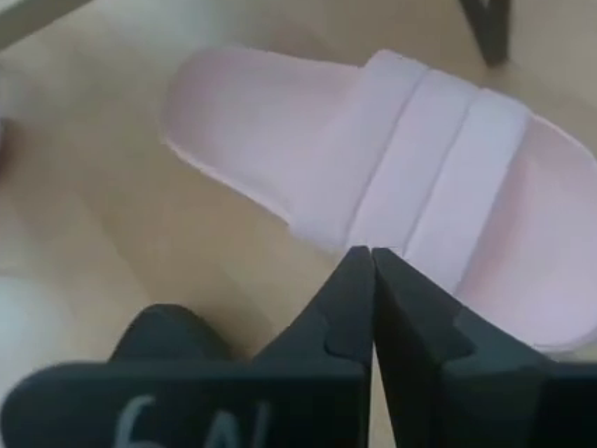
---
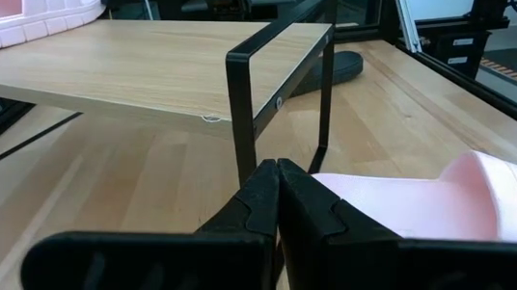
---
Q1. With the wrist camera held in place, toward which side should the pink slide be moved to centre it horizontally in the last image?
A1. right

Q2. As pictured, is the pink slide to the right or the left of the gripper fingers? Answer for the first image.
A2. right

